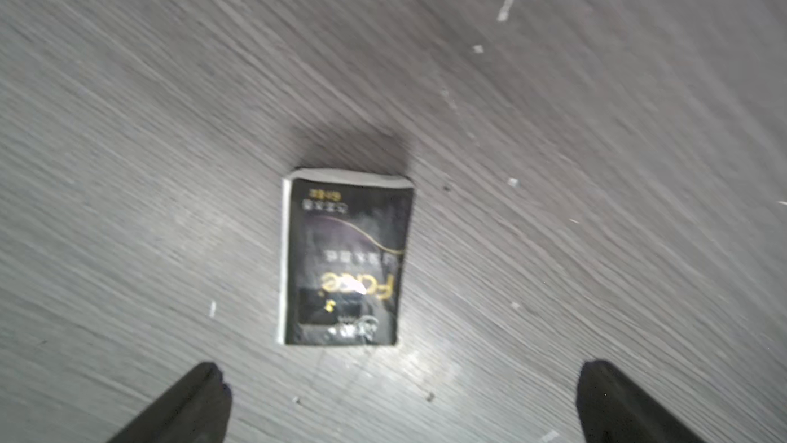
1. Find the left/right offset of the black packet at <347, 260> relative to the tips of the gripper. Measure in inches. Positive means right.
-0.7
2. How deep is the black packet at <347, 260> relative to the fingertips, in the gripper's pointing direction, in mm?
47
